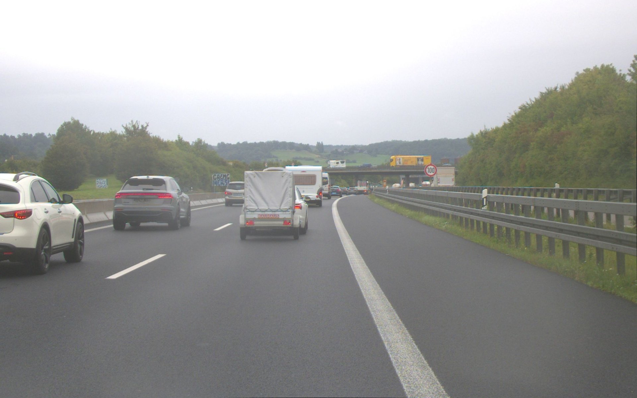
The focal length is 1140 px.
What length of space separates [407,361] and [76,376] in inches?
108

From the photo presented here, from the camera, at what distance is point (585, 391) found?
8295 mm

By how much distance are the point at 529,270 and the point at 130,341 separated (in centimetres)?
1013

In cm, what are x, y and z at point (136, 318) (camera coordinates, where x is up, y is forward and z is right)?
(-135, 1245, -197)

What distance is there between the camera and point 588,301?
47.5 feet

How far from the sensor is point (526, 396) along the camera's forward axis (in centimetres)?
798

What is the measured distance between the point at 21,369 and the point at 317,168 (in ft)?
199

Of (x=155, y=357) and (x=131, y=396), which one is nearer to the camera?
(x=131, y=396)

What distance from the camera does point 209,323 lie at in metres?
12.3

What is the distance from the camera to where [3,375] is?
875 cm

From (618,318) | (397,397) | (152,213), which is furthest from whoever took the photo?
(152,213)

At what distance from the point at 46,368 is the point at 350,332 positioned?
3.33 metres

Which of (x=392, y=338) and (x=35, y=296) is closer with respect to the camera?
(x=392, y=338)

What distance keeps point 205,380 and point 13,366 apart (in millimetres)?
1771

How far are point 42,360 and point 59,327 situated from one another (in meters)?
2.05

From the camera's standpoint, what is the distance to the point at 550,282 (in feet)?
56.4

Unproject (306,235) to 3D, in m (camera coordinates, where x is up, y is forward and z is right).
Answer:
(-1.04, 29.13, -0.26)

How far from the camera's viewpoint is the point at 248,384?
27.7 feet

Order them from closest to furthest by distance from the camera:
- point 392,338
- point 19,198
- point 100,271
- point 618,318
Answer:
1. point 392,338
2. point 618,318
3. point 19,198
4. point 100,271

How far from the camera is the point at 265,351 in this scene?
32.8ft

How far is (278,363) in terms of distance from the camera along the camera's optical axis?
30.9 feet

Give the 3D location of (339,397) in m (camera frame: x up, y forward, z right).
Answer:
(-1.42, 8.02, 0.16)

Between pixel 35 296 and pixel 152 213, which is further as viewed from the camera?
pixel 152 213
